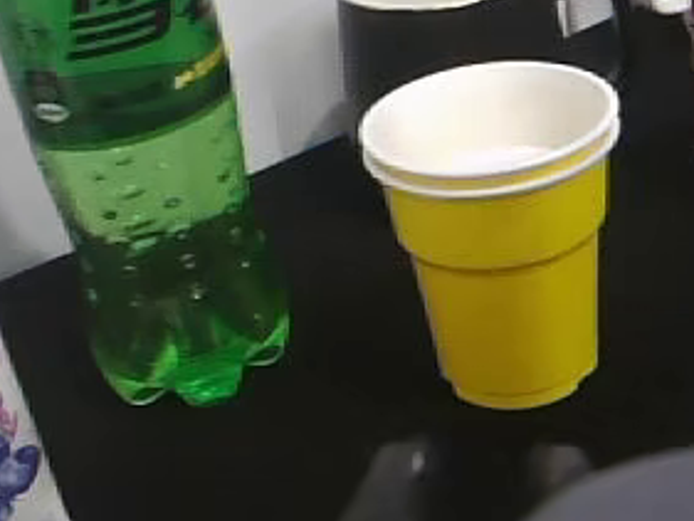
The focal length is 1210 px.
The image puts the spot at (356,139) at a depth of 48.8 cm.
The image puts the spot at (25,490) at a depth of 32.0 cm.
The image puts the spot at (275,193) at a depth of 48.9 cm.
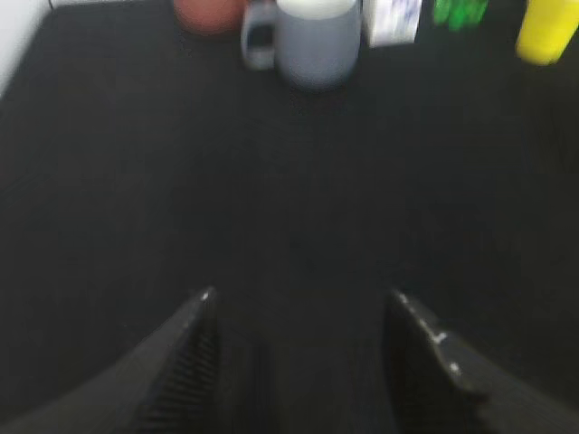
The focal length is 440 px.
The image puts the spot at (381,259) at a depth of 32.5 cm.
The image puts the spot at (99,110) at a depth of 44.5 cm.
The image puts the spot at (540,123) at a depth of 41.8 cm.
